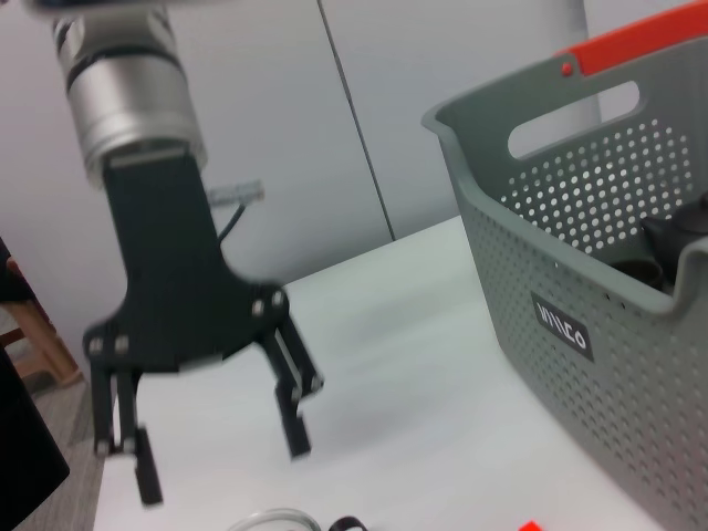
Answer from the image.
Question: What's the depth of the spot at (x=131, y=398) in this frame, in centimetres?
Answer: 34.5cm

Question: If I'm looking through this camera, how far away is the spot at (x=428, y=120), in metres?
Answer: 0.439m

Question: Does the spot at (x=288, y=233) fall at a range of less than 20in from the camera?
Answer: no

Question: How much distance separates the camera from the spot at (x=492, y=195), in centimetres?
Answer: 50.0cm

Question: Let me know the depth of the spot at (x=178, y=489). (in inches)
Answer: 19.7in

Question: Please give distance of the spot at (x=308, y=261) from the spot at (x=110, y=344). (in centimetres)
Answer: 45.3cm

